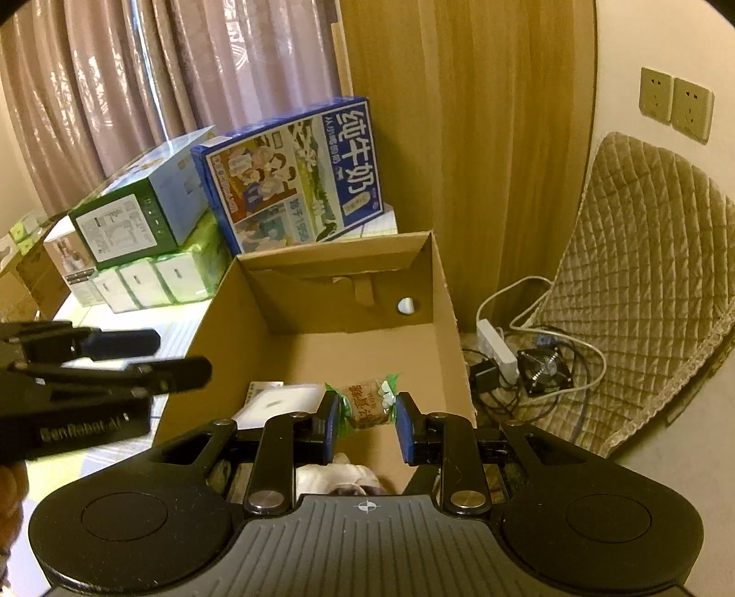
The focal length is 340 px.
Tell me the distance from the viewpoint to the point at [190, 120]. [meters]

1.144

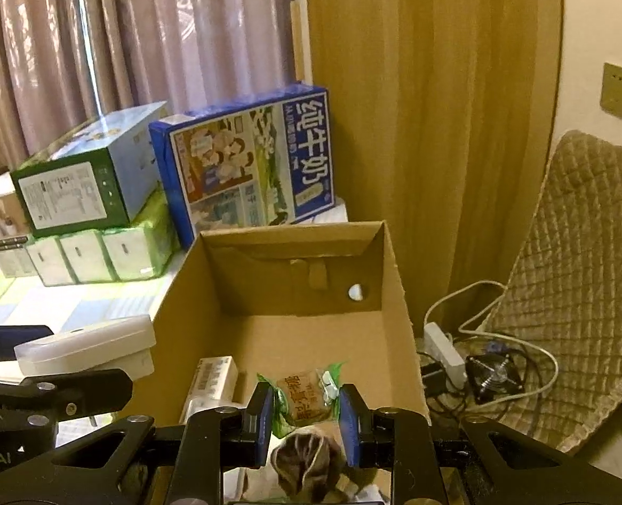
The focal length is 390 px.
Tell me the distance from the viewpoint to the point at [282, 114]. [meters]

0.601

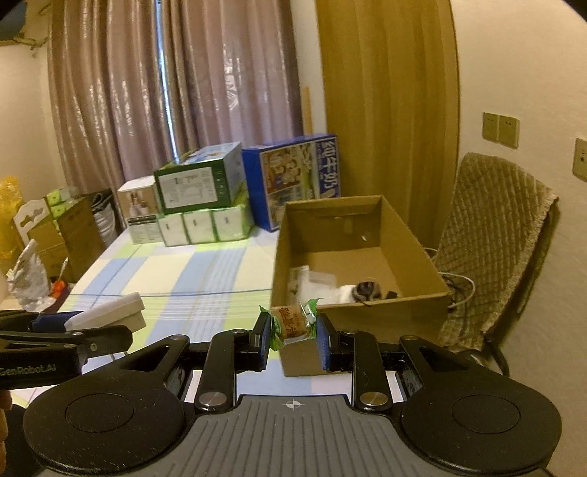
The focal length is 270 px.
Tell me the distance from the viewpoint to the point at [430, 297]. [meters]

0.282

